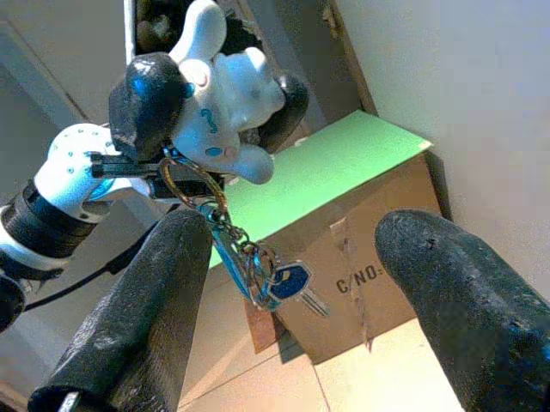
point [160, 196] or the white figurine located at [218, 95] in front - the white figurine located at [218, 95]
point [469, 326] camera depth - 67 mm
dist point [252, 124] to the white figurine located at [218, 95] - 24 mm
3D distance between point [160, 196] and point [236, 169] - 71 mm
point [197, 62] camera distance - 131 mm
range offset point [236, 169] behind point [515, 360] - 102 mm
